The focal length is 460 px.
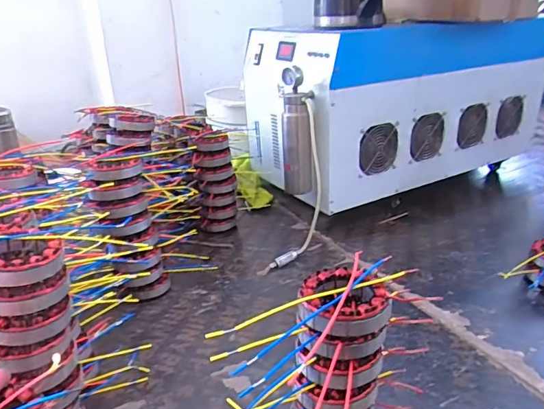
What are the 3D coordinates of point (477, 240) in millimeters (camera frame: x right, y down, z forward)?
(455, 80, 1006)

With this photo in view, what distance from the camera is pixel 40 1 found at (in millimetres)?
1708

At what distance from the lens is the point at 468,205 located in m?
1.147

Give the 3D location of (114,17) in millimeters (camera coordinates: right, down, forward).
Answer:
(-484, -574, 1431)

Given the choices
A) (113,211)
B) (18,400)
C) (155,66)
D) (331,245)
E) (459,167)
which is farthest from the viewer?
(155,66)

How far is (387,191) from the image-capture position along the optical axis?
1.073 meters

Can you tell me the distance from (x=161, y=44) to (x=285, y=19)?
48.9cm

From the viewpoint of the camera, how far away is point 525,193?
1.096 m

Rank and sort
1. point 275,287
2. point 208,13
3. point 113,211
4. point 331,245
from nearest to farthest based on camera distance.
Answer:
point 113,211, point 275,287, point 331,245, point 208,13

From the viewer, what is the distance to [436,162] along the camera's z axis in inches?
44.29

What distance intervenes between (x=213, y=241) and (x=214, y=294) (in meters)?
0.191

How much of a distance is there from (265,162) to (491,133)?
0.599 m

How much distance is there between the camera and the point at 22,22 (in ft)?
5.643

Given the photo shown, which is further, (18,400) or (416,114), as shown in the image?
(416,114)

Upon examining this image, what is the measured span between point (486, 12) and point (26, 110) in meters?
1.651

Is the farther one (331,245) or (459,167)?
(459,167)

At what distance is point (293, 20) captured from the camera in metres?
1.673

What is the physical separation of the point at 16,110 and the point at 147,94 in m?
0.682

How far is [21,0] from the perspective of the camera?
169.4 cm

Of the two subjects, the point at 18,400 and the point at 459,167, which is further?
the point at 459,167

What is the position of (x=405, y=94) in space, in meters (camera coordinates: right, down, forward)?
(0.295, -0.243, 1.014)

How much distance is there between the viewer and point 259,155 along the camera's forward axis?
3.928 ft

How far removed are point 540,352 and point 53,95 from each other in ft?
6.029
